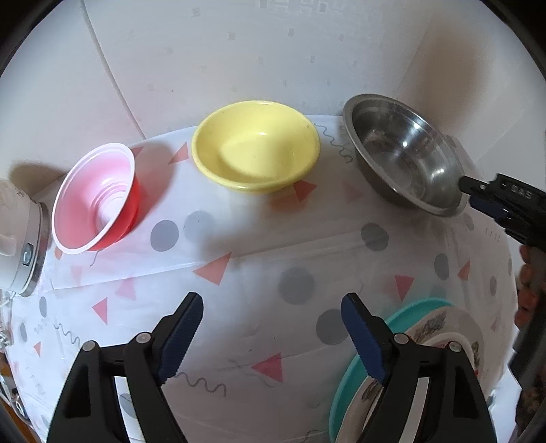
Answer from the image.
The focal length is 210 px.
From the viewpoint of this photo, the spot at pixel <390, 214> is 19 cm away.
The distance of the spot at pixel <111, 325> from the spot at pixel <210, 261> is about 13 cm.
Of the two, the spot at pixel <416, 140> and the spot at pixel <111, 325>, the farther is the spot at pixel <416, 140>.
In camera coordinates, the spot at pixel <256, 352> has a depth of 15 cm.
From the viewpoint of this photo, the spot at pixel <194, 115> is 23 cm away.
